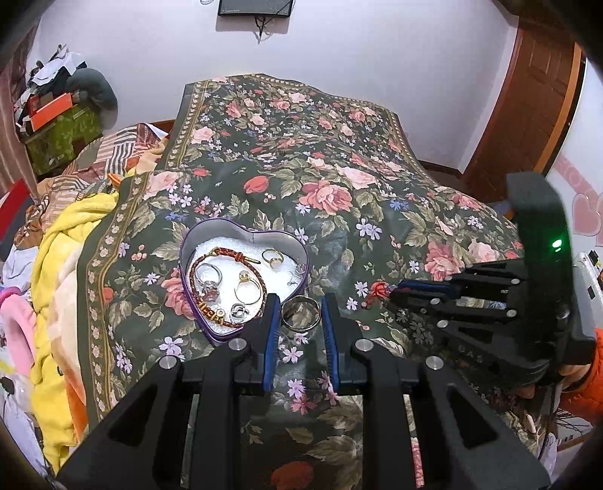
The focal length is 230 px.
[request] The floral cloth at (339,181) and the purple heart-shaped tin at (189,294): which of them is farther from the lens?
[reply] floral cloth
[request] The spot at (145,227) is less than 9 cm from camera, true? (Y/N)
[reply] N
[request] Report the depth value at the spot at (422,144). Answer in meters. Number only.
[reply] 1.704
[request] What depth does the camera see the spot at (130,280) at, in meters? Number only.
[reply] 0.160
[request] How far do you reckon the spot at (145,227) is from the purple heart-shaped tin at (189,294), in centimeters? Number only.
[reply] 11.8
